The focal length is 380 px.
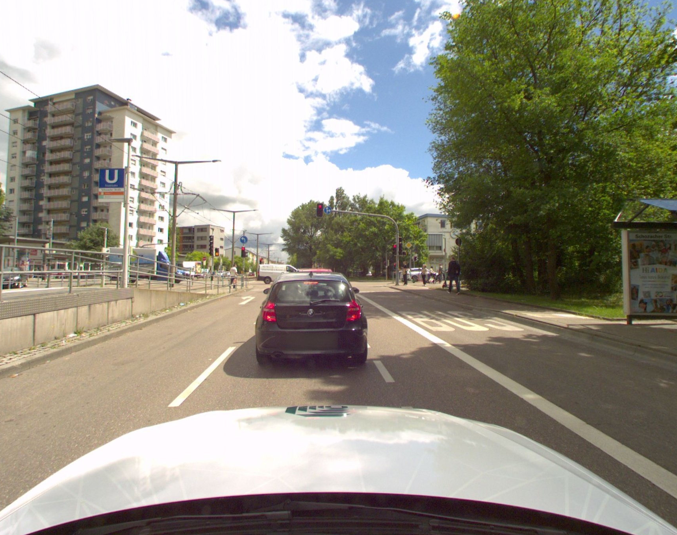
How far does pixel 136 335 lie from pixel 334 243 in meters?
63.6

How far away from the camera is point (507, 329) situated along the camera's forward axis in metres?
9.26

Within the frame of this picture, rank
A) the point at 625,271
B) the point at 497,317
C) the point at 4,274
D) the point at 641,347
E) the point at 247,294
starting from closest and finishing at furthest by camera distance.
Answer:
the point at 4,274, the point at 641,347, the point at 625,271, the point at 497,317, the point at 247,294

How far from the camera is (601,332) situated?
26.1 ft

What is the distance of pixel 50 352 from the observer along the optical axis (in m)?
6.07

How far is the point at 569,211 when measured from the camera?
15930 millimetres

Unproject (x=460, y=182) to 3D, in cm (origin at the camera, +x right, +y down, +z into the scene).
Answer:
(510, -359, 1664)

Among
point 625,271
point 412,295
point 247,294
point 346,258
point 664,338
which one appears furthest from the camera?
point 346,258

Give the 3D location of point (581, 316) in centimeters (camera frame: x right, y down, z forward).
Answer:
(644, 128, 1078)

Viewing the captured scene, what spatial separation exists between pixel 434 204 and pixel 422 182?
274 inches

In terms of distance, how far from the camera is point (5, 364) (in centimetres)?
523

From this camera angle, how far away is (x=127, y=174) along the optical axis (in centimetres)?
976

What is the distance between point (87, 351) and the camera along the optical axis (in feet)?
21.6

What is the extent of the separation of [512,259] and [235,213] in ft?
127

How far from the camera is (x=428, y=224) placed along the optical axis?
63.5 m

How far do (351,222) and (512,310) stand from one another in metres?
50.1

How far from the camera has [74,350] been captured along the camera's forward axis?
257 inches

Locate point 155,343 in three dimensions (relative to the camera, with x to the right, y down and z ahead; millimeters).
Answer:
(-3604, 1478, 7266)

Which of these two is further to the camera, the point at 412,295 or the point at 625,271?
the point at 412,295

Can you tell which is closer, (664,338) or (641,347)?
(641,347)

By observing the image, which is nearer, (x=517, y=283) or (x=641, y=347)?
(x=641, y=347)

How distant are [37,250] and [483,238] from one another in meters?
19.5

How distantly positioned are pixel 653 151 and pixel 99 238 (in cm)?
6638
